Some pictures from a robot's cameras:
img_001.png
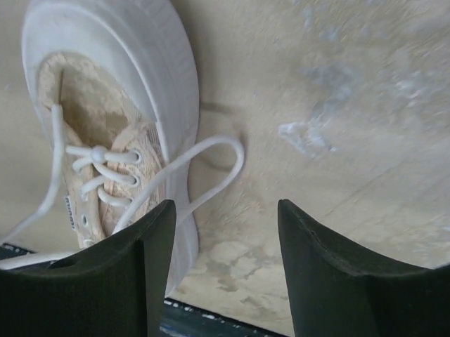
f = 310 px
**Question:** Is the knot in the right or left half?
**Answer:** left

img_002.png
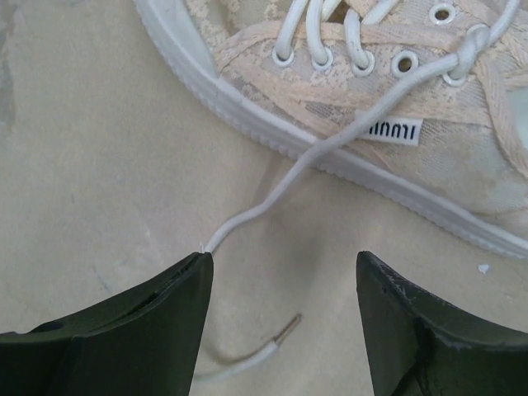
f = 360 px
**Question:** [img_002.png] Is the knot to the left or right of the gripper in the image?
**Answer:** right

